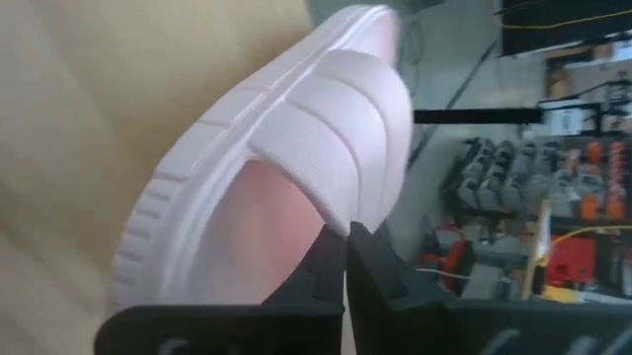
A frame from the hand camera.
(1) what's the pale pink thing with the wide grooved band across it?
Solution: It's a slide sandal.
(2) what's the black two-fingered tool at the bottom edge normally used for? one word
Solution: Gripping
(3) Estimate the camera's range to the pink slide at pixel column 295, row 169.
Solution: 0.09 m.
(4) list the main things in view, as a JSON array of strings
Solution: ["pink slide sandal", "black gripper fingers", "light wooden surface", "shelves with blurry grey and orange-red items"]
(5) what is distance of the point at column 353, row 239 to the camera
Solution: 0.09 m.
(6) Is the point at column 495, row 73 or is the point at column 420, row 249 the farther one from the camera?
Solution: The point at column 495, row 73.
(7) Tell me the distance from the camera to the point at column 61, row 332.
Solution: 0.16 m.
